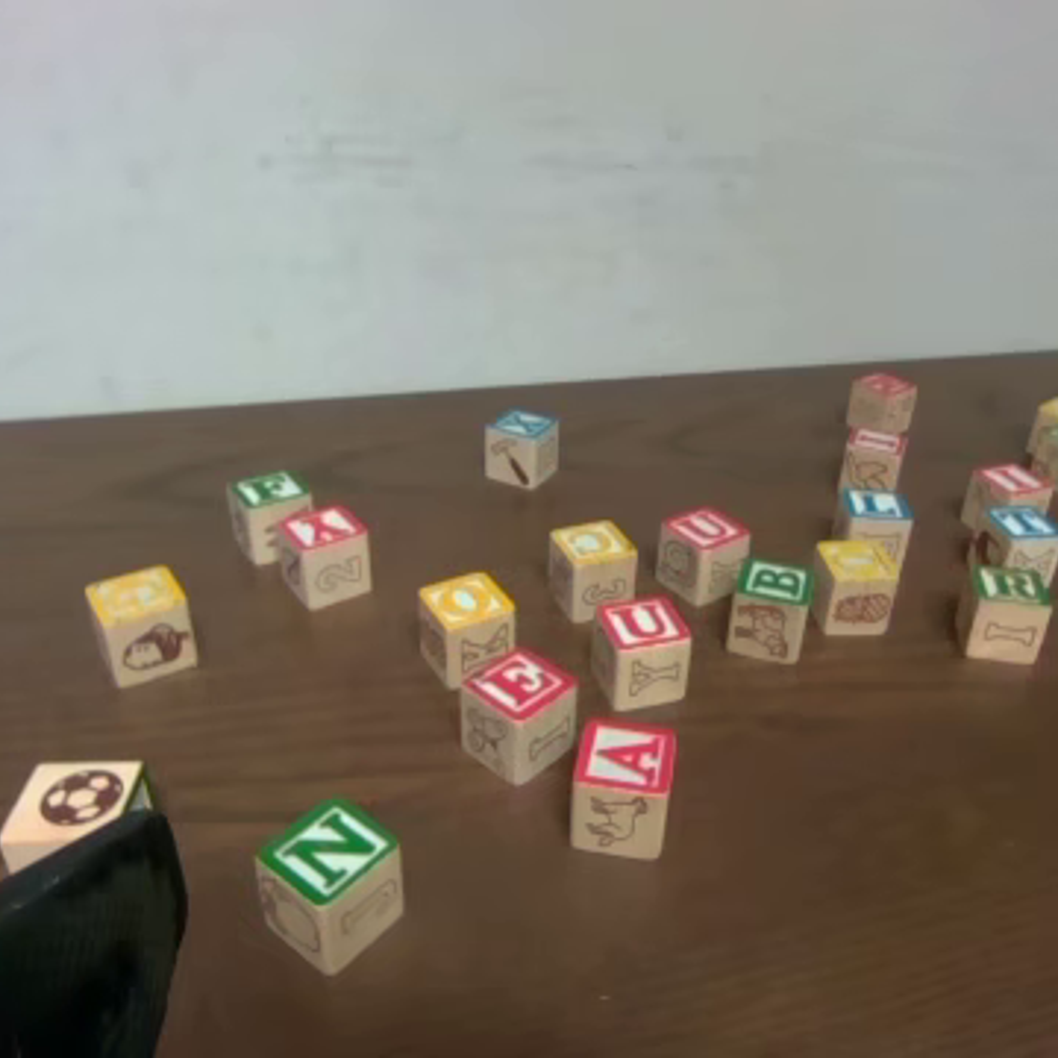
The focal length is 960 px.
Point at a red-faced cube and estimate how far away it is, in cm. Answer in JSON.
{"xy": [645, 636], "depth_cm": 35.9}
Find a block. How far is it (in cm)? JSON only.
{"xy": [330, 868], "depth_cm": 26.0}
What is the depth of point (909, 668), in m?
0.403
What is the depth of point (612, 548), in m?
0.411
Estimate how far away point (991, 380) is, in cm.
70.5
